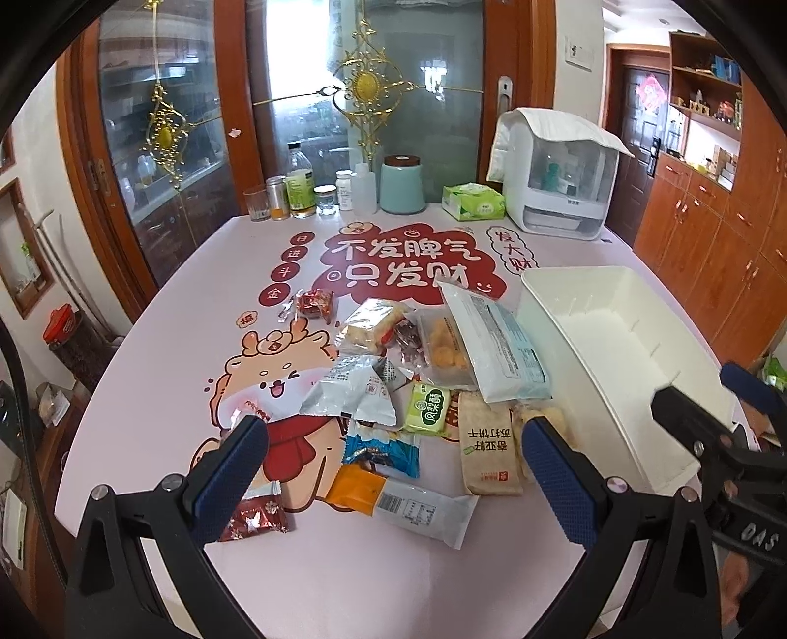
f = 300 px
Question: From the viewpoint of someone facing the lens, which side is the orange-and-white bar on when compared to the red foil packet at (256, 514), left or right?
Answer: left

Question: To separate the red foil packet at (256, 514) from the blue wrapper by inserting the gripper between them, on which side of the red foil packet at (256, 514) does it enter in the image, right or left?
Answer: right

